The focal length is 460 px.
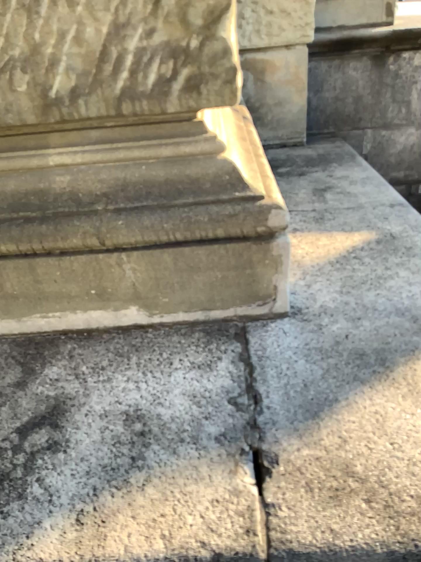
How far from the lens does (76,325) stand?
4.31ft

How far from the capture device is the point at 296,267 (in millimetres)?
1549

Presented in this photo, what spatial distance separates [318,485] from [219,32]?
98 cm

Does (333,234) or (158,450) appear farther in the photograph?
(333,234)

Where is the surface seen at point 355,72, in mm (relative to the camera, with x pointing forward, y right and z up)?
(2961, 931, 1293)

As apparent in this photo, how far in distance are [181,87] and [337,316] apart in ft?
2.37

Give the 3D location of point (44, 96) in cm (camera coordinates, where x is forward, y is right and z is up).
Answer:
(111, -40, 43)

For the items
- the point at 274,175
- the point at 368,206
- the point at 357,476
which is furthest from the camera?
the point at 274,175

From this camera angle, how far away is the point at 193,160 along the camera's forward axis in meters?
1.22

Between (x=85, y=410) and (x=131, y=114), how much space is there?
28.0 inches

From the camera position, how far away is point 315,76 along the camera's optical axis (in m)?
2.97

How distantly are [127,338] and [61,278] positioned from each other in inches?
9.5

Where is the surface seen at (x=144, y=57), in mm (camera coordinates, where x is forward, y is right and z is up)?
(1070, -150, 503)

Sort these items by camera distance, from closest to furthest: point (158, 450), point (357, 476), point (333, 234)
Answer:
point (357, 476) → point (158, 450) → point (333, 234)

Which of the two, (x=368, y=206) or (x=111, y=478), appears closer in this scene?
(x=111, y=478)

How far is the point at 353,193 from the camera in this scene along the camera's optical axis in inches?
82.6

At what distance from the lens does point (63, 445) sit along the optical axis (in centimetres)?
99

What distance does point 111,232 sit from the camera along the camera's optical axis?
118cm

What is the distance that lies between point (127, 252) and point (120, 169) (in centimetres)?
23

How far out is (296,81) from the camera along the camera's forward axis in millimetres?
2738

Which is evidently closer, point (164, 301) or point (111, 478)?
point (111, 478)

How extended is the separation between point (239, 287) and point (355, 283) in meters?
0.42

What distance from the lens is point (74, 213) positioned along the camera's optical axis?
119 centimetres
